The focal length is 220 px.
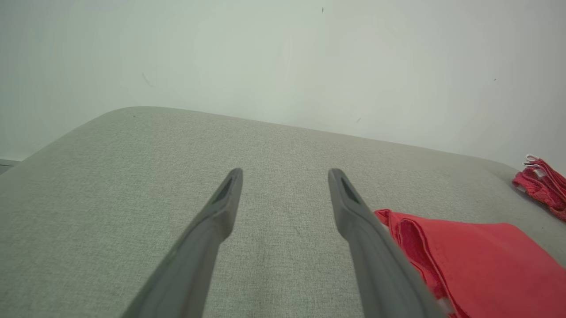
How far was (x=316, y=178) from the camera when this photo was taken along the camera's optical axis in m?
0.292

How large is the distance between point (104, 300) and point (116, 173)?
0.484ft

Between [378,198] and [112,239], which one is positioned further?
[378,198]

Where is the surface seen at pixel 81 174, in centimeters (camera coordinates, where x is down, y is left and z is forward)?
(0.9, 23.4, 23.6)

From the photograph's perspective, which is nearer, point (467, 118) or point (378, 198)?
point (378, 198)

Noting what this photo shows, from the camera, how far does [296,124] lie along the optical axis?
0.608 m

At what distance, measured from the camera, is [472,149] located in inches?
27.85

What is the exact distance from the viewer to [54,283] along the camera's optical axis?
14.6 cm

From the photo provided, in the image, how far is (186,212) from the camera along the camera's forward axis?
0.214 meters

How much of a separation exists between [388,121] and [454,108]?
0.685ft

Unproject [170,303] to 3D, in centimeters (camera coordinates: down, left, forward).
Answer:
(3.4, 2.8, 5.1)

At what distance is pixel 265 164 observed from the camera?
0.986ft

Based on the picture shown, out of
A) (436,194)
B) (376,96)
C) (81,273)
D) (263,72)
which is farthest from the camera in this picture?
(376,96)

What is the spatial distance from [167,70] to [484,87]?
0.876 m

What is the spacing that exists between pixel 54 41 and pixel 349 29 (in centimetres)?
68.3

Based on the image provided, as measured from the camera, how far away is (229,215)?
3.21 inches

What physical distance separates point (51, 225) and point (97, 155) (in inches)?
4.51

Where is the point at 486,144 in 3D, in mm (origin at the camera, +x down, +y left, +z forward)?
(-75, -698, 700)

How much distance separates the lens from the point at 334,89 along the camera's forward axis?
1.857ft

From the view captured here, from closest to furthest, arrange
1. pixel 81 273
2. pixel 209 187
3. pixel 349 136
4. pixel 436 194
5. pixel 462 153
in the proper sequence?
pixel 81 273
pixel 209 187
pixel 436 194
pixel 349 136
pixel 462 153

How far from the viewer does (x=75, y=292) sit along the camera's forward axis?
0.145 meters

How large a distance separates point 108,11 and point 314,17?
44.9cm
